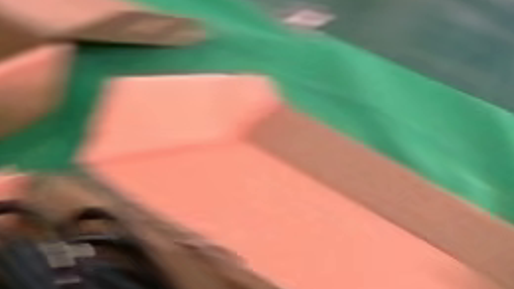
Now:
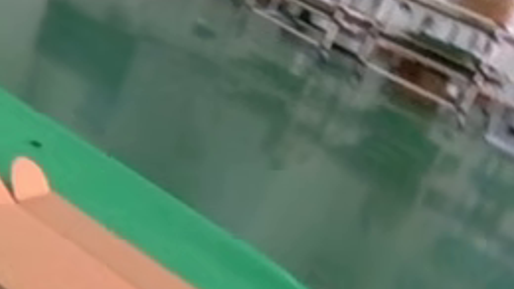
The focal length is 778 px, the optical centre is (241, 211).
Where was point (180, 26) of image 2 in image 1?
out of view
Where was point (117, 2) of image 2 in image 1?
out of view
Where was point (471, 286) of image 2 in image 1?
[446, 48]
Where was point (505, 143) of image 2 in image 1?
out of view
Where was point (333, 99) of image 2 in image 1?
out of view
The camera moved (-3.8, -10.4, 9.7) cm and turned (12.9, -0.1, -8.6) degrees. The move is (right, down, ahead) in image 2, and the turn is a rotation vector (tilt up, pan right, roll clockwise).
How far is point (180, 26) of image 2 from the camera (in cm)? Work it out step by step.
In image 1: out of view, so can't triangulate
Depth ~ 481.0 cm
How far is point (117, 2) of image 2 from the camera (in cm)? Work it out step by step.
In image 1: out of view, so can't triangulate
Depth ~ 477.7 cm
